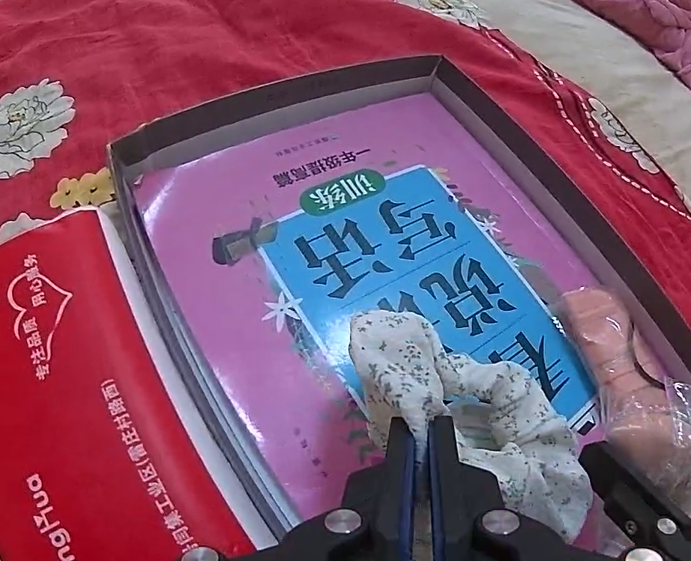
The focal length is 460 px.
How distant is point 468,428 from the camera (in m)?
0.146

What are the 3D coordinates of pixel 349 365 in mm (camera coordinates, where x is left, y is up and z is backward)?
(-1, -37, -200)

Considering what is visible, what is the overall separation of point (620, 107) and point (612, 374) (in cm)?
29.0

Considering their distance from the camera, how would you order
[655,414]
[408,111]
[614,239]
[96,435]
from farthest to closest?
[408,111], [614,239], [655,414], [96,435]

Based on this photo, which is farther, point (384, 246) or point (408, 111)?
point (408, 111)

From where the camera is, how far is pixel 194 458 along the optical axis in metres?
0.105

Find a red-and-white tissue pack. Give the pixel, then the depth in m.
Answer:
(48, 388), 0.101 m

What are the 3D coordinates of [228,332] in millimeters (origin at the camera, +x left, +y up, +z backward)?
(53, -22, -200)

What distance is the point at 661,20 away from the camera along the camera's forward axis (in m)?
0.437

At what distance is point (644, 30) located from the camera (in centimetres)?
46.3

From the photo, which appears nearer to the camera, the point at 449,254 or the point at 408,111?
the point at 449,254

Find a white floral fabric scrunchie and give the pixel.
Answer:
(401, 350)

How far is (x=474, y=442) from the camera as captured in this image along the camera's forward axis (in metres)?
0.145

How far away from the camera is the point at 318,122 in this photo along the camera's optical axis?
27.0cm

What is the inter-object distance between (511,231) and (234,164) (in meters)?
0.161

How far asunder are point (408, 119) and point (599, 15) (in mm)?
463

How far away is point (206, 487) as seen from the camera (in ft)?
0.333

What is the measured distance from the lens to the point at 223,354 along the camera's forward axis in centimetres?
19.5

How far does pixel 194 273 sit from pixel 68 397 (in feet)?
0.376
